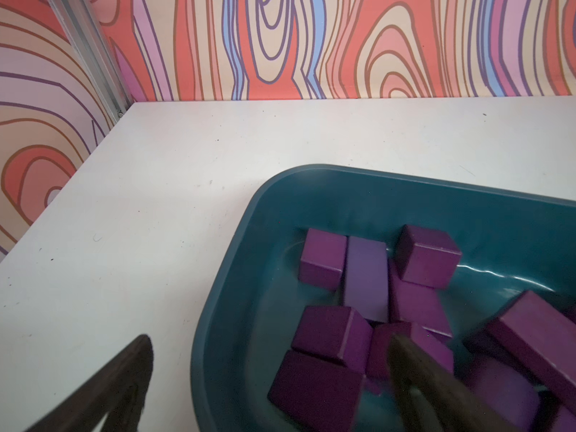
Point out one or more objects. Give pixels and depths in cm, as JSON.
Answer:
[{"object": "purple bricks", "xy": [330, 332], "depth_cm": 14.8}]

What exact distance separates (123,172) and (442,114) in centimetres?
42.9

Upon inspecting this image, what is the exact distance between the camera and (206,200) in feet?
0.806

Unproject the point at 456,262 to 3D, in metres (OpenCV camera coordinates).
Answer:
(0.108, 0.028, 0.167)

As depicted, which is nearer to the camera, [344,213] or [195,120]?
[344,213]

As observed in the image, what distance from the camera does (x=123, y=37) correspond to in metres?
0.353

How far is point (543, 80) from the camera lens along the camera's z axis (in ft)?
1.361

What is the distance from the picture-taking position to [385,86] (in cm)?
41.6

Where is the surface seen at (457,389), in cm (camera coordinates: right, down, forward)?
(4.6, 4.5, 7.1)

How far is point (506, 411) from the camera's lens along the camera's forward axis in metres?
0.124

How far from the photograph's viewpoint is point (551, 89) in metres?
0.424

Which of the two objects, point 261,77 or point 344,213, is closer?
point 344,213

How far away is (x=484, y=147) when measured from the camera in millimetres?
309

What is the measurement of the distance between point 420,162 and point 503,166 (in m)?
0.087

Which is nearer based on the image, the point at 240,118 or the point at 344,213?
the point at 344,213

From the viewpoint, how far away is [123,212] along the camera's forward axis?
23.3 centimetres

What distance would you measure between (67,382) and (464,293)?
27.8cm

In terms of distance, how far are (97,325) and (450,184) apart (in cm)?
26.2
